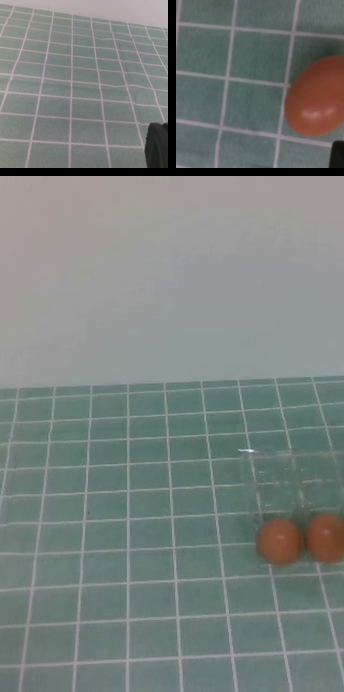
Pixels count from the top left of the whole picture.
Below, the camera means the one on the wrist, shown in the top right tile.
The distance between the lens and the egg located at 323,95 is 8.7 inches.
The estimated distance from point 253,49 to the egg located at 323,95 is 2.9 inches.
From where the picture was taken, point 250,121 is about 10.8 inches away.
The camera's distance to point 246,145 comes out to 10.9 inches.
The distance between the lens and point 234,95 is 10.7 inches.
